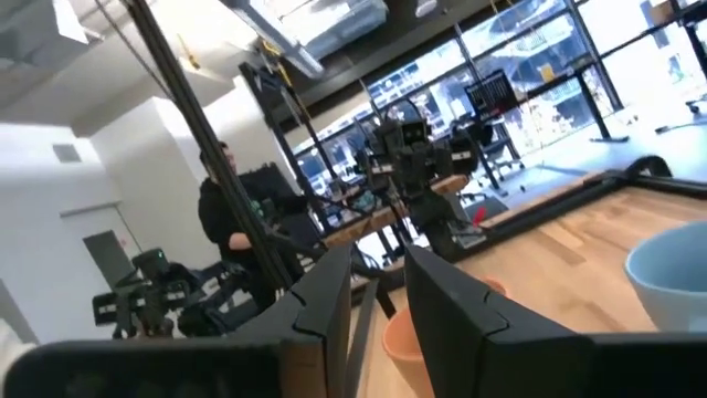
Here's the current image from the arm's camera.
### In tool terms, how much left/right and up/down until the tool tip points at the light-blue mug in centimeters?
right: 19.7 cm, down: 6.6 cm

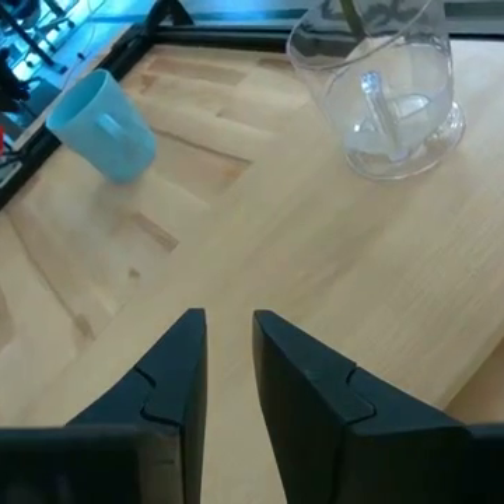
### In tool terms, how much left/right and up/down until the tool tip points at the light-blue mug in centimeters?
left: 11.1 cm, up: 1.3 cm

